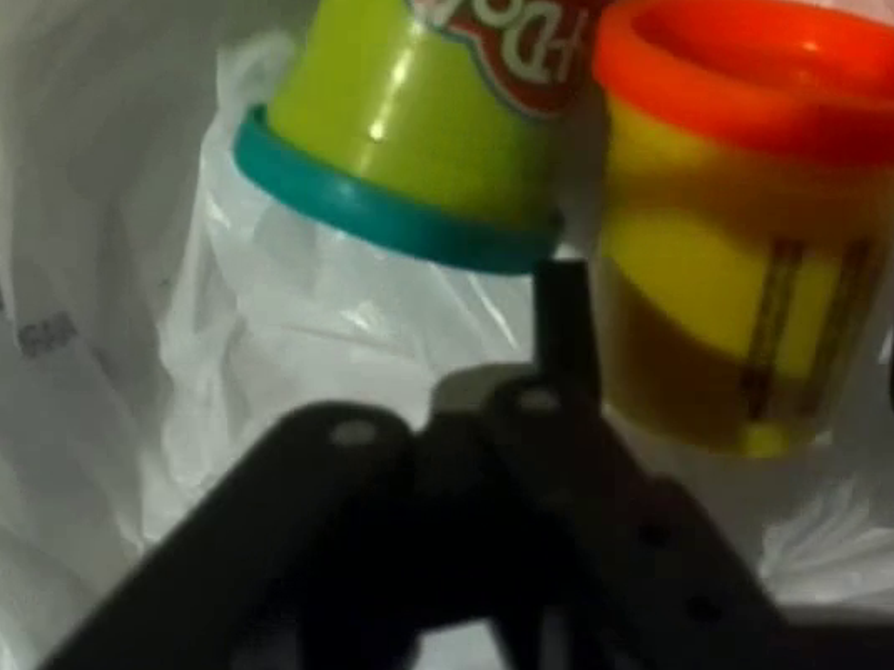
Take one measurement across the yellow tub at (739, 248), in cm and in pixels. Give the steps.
Actual size ≈ 6.4 cm
Edge pixels: (693, 447), (803, 4)
Size in pixels = sqrt((803 - 693)^2 + (447 - 4)^2) = 456 px
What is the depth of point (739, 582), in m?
0.091
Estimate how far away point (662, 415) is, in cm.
16.7
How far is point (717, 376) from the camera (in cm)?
16.2
